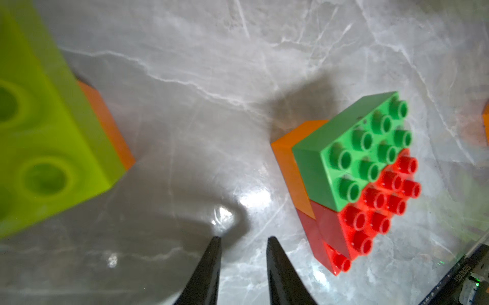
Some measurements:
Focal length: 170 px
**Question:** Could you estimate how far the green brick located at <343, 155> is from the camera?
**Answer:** approx. 7.6cm

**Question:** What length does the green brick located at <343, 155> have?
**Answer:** approx. 6.6cm

